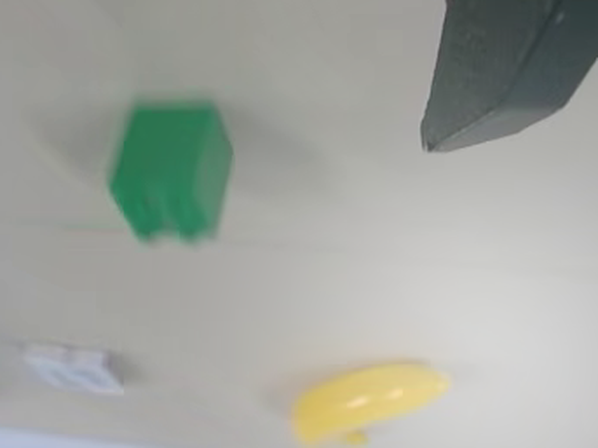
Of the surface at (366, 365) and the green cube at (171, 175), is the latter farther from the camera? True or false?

false

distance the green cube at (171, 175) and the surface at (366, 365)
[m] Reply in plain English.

The distance of the green cube at (171, 175) from the surface at (366, 365) is about 0.22 m.

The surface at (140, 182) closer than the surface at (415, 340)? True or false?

true

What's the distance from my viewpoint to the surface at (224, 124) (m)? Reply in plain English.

The surface at (224, 124) lies at roughly 0.23 m from the camera.

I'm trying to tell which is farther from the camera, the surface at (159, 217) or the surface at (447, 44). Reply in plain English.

Given the surface at (159, 217) and the surface at (447, 44), the farther one from the lens is the surface at (159, 217).

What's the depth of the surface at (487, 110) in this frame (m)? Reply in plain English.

The distance from the camera to the surface at (487, 110) comes out to 0.08 m.

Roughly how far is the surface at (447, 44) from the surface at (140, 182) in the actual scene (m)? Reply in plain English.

The distance separating the surface at (447, 44) and the surface at (140, 182) is roughly 0.14 m.

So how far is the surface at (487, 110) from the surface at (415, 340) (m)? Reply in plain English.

The distance separating the surface at (487, 110) and the surface at (415, 340) is roughly 0.30 m.

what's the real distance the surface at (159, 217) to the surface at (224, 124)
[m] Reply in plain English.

Going straight from the surface at (159, 217) to the surface at (224, 124) covers 0.04 m.

